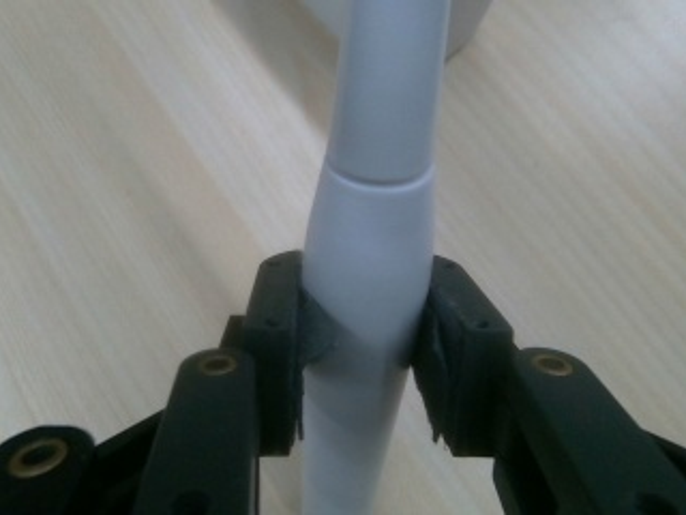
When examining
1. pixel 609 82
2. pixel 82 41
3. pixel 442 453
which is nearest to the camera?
pixel 442 453

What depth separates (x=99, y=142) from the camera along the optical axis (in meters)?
0.21

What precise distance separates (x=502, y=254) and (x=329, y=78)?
119mm

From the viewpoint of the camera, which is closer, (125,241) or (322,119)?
(125,241)

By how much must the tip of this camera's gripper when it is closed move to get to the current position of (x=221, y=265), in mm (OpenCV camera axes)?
(-56, -3, 94)

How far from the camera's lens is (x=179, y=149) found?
21.6 cm

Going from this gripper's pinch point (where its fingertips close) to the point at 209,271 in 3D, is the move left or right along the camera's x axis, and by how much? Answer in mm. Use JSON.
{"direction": "left", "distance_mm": 61}

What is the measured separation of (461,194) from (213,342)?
0.13 meters

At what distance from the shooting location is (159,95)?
220 mm

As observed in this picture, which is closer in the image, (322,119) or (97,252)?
(97,252)

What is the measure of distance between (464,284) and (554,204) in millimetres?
160

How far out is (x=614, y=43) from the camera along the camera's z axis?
0.820 feet

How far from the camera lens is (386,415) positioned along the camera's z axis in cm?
10.6

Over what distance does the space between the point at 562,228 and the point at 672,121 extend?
84mm

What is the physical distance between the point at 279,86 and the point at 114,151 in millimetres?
85

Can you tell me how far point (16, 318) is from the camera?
19.3 cm

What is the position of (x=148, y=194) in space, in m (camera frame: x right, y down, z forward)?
(-0.090, -0.029, 0.210)

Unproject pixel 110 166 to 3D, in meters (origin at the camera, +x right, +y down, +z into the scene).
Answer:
(-0.109, -0.043, 0.211)

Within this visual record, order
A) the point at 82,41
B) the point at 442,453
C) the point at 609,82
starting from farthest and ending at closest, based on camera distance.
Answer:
the point at 609,82 > the point at 82,41 > the point at 442,453

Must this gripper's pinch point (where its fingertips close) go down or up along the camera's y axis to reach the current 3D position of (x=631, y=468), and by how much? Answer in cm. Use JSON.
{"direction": "down", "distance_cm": 1.7}

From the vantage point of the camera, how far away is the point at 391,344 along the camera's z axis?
3.56 inches

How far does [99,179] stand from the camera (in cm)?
20.9

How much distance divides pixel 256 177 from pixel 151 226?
0.174 feet

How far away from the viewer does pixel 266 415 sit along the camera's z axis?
0.07 metres

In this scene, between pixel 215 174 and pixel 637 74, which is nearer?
pixel 215 174

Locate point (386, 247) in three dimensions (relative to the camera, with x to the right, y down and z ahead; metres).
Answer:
(0.007, -0.002, 0.079)

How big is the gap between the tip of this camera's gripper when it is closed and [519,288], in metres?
0.13
